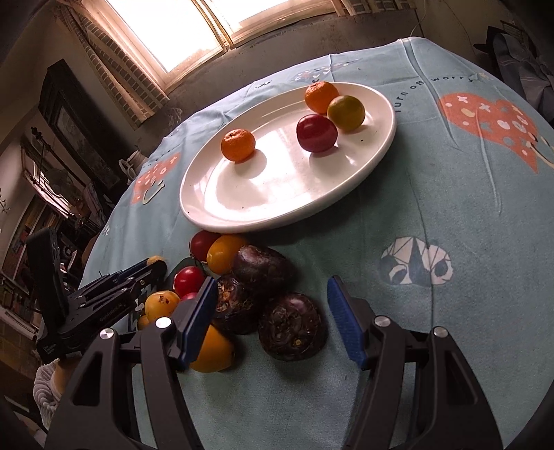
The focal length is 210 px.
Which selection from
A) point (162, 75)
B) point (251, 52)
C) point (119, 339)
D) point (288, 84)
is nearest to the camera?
point (119, 339)

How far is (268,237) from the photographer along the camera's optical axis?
0.18 metres

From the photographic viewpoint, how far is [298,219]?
137 millimetres

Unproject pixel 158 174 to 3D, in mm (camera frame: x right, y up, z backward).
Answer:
(-243, 109, -393)

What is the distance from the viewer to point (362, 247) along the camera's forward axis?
0.13 metres

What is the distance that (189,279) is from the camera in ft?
0.55

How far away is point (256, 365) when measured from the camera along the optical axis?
119mm

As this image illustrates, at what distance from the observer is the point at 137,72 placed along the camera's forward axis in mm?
743

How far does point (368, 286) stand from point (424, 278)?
1.37 inches

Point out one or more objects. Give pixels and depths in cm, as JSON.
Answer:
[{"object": "dark wrinkled fruits", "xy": [293, 327], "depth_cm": 10.9}]

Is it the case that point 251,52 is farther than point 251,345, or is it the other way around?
point 251,52

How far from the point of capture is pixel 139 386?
140mm

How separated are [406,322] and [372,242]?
0.06 meters

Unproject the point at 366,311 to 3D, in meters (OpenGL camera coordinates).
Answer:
(0.040, -0.037, -0.082)

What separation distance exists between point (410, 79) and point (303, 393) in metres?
0.36

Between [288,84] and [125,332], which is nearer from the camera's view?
[125,332]

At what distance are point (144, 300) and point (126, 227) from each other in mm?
201

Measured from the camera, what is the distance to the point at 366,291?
0.377ft
